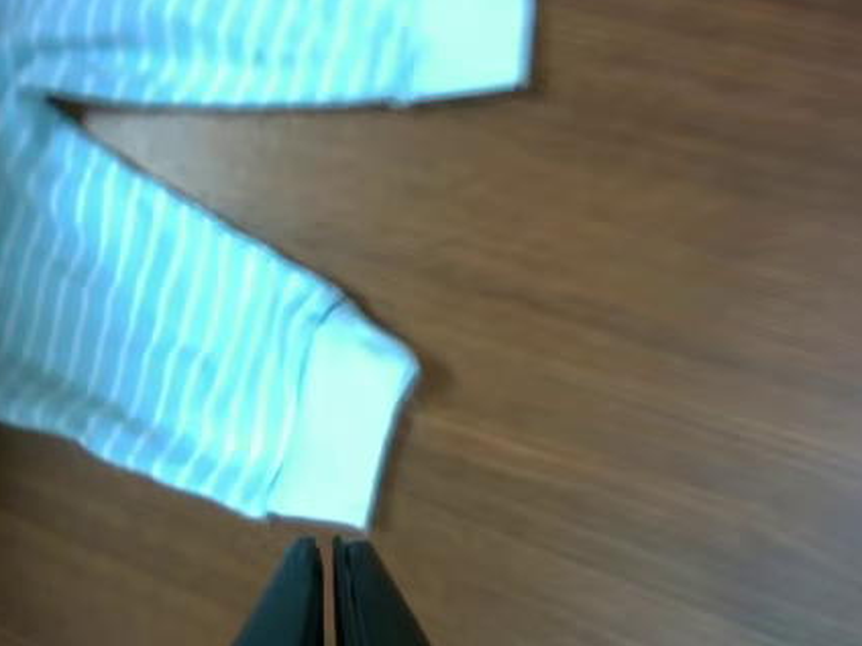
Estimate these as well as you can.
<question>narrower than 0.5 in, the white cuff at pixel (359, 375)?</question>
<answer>No.</answer>
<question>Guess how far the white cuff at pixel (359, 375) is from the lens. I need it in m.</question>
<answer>0.209 m.</answer>
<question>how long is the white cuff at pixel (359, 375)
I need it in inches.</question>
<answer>2.7 in.</answer>
